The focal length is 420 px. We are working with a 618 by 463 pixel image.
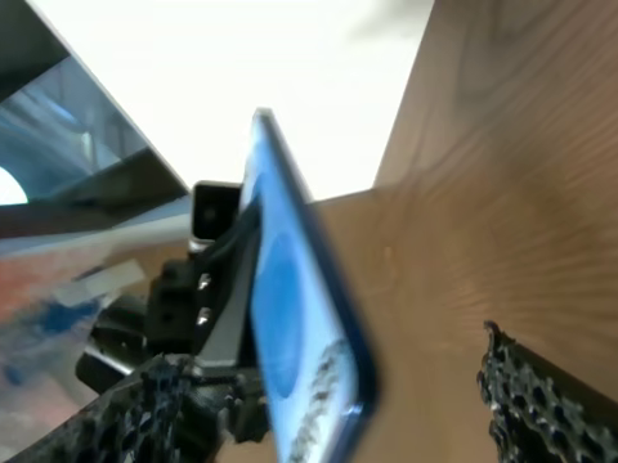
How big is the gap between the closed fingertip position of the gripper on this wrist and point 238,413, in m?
0.187

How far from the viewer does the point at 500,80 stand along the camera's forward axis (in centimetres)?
33.8

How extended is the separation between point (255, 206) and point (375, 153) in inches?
23.58

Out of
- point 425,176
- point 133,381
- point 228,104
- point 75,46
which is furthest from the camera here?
point 425,176

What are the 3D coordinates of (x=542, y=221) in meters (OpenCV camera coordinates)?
(0.186, -0.008, 0.328)

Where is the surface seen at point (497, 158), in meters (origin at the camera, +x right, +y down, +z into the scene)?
(0.170, -0.065, 0.372)

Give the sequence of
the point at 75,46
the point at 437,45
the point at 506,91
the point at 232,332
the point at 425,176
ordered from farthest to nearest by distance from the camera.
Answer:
the point at 425,176, the point at 437,45, the point at 75,46, the point at 506,91, the point at 232,332

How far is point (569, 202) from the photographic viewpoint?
0.290 m

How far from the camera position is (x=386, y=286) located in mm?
879

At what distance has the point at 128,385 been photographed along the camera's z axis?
0.079 metres

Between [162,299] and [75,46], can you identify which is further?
[75,46]

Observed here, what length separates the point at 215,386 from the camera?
0.225m

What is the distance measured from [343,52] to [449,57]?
0.373 feet

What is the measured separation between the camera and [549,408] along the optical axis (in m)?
0.069

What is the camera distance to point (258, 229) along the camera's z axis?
0.174m

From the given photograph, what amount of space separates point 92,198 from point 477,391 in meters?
0.785

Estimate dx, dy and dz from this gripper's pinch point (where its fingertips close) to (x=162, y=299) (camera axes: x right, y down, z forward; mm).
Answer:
(-81, 3, 136)

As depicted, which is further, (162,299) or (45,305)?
(45,305)

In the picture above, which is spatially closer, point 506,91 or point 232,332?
point 232,332

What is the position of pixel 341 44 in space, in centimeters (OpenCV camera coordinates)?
(3.5, -20.0, 44.3)

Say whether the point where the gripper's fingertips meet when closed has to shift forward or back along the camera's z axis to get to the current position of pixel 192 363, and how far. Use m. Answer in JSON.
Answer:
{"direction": "forward", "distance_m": 0.103}

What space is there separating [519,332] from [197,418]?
12.25 inches

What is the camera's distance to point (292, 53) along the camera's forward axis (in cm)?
44.0

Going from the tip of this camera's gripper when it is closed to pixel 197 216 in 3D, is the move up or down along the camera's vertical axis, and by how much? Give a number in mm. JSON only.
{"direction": "up", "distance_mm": 44}

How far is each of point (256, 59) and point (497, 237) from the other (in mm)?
306

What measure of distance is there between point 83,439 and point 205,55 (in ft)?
1.367

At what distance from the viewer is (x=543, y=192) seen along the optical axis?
0.317 metres
